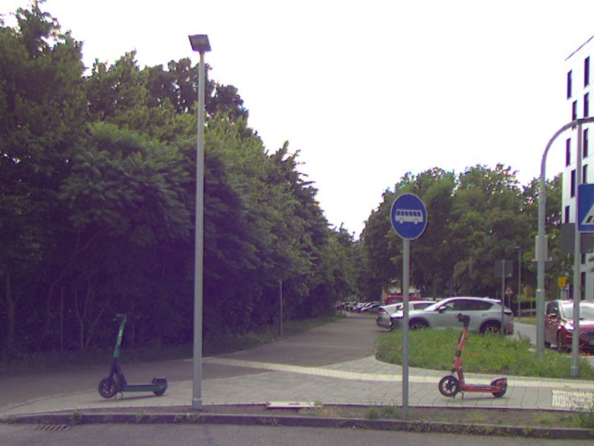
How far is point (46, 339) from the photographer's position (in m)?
18.0

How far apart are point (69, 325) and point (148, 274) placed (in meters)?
2.40

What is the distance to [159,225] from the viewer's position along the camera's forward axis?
16.3m

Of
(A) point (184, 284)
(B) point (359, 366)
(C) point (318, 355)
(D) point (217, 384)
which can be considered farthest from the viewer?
(A) point (184, 284)

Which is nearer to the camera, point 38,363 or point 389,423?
point 389,423

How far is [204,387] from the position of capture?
12.3 m

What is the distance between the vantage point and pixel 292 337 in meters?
24.6

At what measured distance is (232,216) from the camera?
18.2 metres

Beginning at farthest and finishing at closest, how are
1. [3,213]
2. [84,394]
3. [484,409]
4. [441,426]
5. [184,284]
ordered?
[184,284], [3,213], [84,394], [484,409], [441,426]

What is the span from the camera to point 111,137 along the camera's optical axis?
51.2 feet

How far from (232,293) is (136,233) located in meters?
8.60

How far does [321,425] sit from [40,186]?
346 inches

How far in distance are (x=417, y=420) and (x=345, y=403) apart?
165cm

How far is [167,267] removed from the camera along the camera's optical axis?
19.3 m

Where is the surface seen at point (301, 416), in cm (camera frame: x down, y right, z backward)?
(243, 6, -974)

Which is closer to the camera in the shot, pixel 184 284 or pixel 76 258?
pixel 76 258

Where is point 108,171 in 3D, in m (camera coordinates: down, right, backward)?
(-1.01, -3.81, -14.98)

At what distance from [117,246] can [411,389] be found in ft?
25.1

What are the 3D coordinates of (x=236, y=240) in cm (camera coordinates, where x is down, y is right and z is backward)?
(39, -149, -1838)

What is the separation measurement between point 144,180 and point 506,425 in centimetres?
890

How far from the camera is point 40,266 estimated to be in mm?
17193

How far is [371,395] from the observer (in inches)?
452

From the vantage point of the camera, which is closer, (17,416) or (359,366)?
(17,416)
